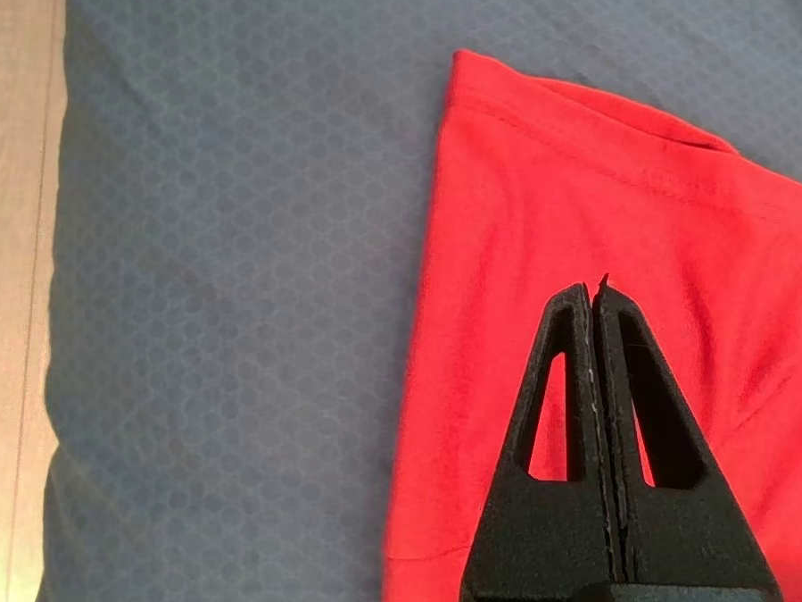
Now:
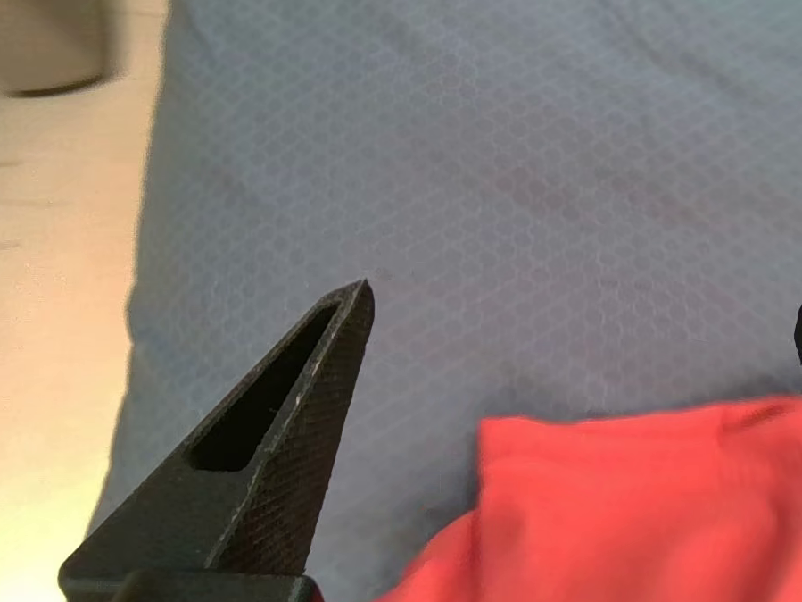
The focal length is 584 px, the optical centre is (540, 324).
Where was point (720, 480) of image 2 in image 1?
hidden
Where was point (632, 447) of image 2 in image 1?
hidden
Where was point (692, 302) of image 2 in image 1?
hidden
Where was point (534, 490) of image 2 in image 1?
hidden
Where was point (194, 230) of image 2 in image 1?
[149, 333]
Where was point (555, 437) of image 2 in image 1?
hidden
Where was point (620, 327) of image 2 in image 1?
hidden
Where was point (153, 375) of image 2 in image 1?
[109, 502]
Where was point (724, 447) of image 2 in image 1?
hidden
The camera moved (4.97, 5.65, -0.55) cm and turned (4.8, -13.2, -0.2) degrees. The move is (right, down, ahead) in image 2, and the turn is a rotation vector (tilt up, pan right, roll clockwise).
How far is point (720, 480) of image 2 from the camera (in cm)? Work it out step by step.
In image 1: hidden, so can't triangulate
Depth by eye ~ 19.9 cm
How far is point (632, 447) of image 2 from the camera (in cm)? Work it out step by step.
In image 1: hidden, so can't triangulate
Depth by eye ~ 20.0 cm
